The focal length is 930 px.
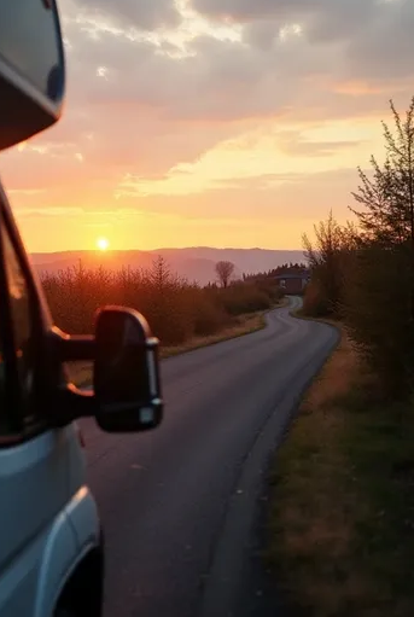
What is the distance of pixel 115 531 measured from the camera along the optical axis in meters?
7.43

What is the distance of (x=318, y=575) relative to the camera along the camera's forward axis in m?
6.25

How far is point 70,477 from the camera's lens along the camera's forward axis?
3.10m

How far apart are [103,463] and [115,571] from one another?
405cm

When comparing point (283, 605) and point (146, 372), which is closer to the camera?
point (146, 372)

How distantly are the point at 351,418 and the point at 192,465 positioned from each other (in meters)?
4.48

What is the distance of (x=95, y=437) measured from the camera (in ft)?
39.4

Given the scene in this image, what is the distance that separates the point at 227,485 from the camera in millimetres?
9379

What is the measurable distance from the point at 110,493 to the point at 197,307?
1435 inches

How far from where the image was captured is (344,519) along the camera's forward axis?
772 centimetres

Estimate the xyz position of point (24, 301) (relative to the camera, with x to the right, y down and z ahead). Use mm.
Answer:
(-558, -22, 2834)

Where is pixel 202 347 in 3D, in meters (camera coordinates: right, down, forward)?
(-0.17, 1.34, 32.33)

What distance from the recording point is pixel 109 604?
569cm

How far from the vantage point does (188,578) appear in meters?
6.26

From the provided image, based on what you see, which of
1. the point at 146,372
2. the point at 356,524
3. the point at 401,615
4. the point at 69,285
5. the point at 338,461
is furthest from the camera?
the point at 69,285

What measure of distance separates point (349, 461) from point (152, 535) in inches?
149

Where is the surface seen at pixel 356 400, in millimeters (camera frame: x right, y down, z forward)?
(2575, 1579, 16103)

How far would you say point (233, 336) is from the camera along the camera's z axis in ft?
133

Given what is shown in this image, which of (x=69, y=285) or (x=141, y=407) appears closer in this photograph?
(x=141, y=407)

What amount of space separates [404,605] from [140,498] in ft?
11.9

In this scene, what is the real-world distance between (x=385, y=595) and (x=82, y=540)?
310cm

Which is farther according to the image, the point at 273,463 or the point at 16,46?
the point at 273,463

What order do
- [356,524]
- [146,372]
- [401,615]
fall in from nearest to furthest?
[146,372] → [401,615] → [356,524]
